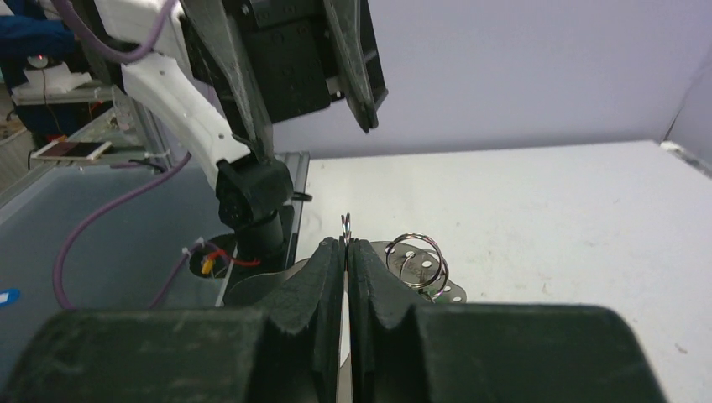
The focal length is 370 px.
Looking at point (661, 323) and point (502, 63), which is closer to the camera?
point (661, 323)

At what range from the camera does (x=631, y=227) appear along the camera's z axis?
0.530 metres

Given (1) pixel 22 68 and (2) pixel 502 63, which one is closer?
(2) pixel 502 63

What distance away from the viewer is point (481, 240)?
0.524 meters

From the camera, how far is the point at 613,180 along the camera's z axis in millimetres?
632

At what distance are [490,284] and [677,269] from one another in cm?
24.5

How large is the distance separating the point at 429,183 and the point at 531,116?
0.270m

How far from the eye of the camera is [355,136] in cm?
74.4

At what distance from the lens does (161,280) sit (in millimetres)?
486

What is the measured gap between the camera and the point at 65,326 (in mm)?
32

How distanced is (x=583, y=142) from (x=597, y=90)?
0.368ft

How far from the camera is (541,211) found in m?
0.571

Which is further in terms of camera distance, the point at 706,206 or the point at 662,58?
the point at 662,58

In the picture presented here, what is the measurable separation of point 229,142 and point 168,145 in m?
0.365

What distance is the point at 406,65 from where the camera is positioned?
26.01 inches

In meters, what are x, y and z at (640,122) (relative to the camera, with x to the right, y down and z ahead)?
(0.587, -0.160, 0.738)

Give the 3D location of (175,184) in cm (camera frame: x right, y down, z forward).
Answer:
(-33.3, -3.1, 68.1)
